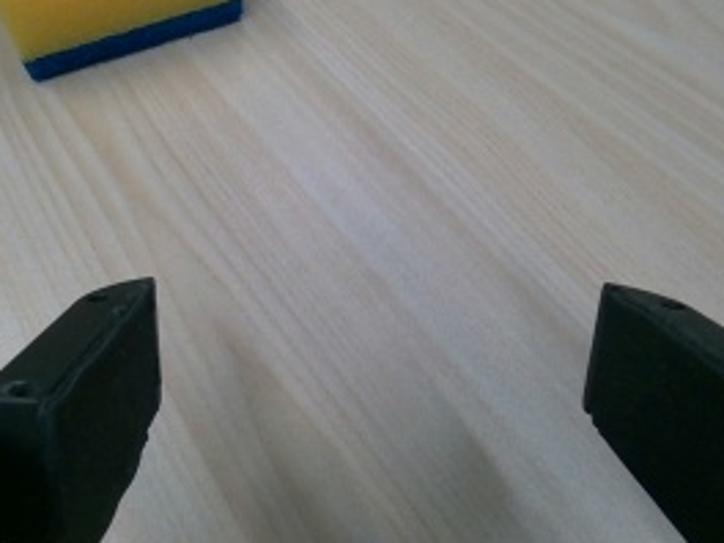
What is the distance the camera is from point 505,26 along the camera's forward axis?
7.53 inches

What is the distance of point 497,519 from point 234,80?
13.6 centimetres

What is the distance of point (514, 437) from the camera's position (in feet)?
0.431

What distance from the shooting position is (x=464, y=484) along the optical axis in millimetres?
126

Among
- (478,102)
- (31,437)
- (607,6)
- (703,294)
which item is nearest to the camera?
(31,437)

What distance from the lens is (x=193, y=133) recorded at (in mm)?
165

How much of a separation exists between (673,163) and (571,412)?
0.261ft

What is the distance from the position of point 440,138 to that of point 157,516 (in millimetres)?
119

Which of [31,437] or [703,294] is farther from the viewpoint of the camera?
[703,294]

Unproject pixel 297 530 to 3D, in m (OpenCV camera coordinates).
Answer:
(-0.013, 0.053, 0.120)

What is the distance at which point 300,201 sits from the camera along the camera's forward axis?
157 mm

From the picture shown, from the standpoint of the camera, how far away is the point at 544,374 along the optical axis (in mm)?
138

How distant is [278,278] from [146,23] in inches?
3.61

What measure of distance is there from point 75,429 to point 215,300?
0.079 m

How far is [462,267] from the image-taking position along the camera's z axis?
0.150m

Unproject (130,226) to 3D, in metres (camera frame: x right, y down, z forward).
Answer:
(-0.060, -0.012, 0.151)

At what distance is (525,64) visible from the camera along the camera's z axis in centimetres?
18.4

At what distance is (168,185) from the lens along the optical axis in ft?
0.514

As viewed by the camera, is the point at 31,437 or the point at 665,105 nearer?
the point at 31,437

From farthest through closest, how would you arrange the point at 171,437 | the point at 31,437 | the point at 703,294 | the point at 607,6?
the point at 607,6
the point at 703,294
the point at 171,437
the point at 31,437

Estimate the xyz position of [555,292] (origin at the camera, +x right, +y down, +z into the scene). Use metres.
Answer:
(0.046, 0.005, 0.148)

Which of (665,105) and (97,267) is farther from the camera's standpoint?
(665,105)

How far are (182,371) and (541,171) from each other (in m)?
0.107
